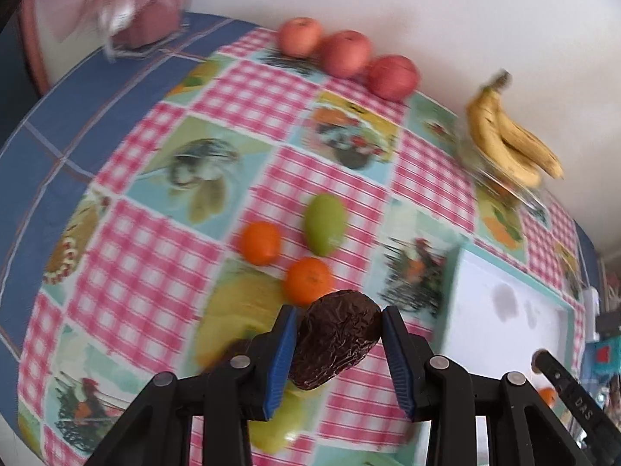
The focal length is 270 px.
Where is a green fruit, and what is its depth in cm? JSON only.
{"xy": [325, 213], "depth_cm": 21.1}
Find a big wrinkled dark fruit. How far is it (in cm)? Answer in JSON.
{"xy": [340, 326], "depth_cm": 11.3}
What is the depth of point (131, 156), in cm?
20.2
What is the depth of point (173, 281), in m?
0.183
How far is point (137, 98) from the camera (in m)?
0.225
